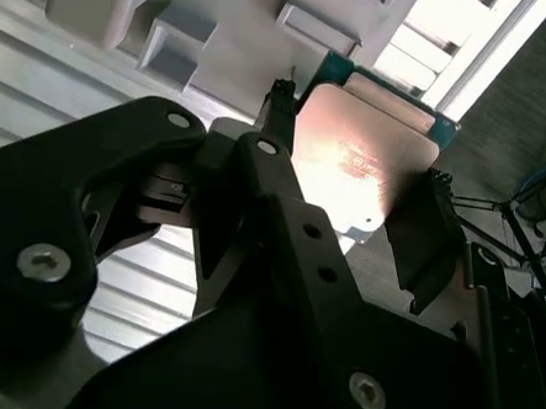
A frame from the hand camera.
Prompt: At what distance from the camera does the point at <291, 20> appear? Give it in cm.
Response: 31.6

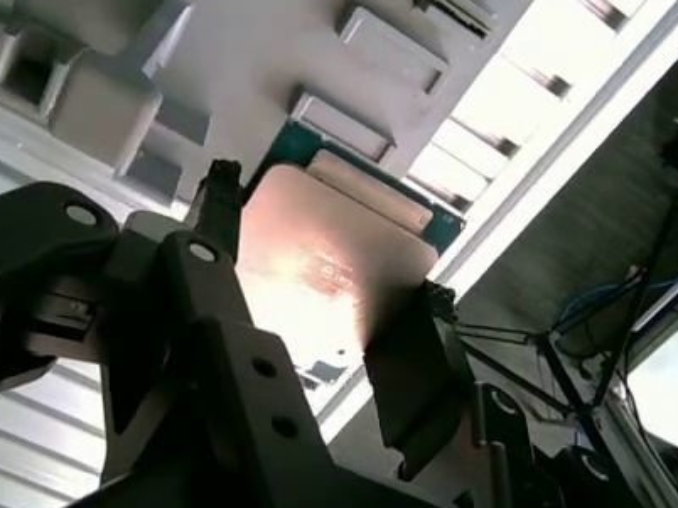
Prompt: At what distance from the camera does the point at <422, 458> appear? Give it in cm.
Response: 12.5

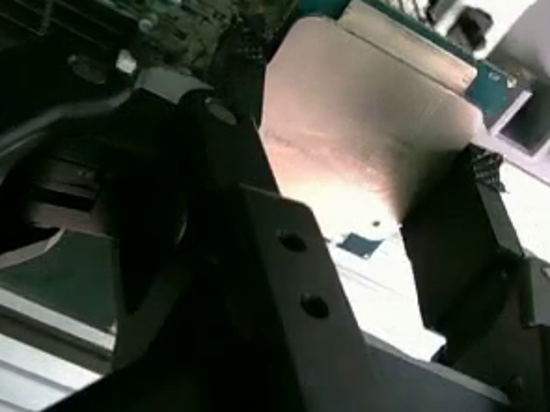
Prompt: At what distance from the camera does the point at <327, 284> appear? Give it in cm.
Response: 8.2

